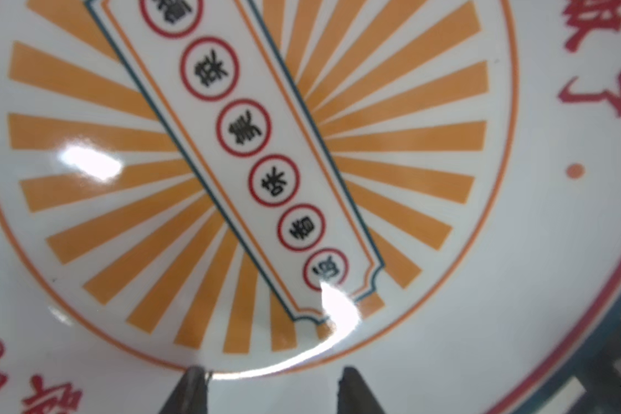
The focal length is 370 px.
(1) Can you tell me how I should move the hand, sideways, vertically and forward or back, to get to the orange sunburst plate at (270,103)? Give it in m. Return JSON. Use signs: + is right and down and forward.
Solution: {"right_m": 0.000, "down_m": -0.063, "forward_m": 0.021}
